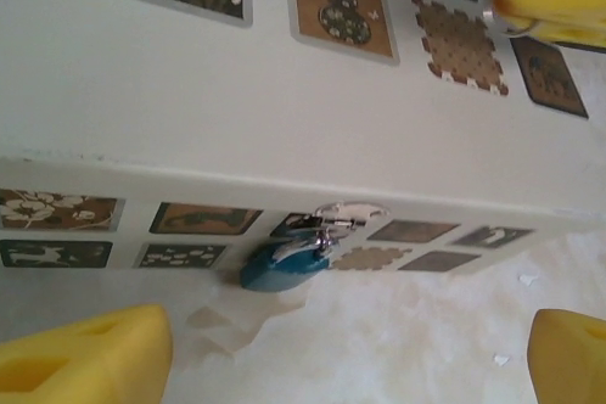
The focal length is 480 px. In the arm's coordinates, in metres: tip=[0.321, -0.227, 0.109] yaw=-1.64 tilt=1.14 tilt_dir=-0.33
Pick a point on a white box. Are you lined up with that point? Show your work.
White box: pixel (208, 93)
Where the gripper would land, going straight down: (212, 397)
Gap right in the picture: about -0.035 m
Gap up in the picture: about 0.055 m
Picture right, in the arm's axes = (cos(yaw), sin(yaw)) = (cos(-1.64), sin(-1.64)) = (-0.069, -0.998)
Picture up, in the arm's axes = (-sin(yaw), cos(yaw)) = (0.998, -0.069)
Move = gap right * picture right + gap up * picture up = -0.035 * (-0.069, -0.998) + 0.055 * (0.998, -0.069) = (0.057, 0.031) m
Target = tip + move = (0.321, -0.227) + (0.057, 0.031) = (0.378, -0.196) m
Distance to move = sqrt(0.057^2 + 0.031^2) = 0.065 m
Lined up (within 0.02 m)? 0.065 >= 0.02, so no
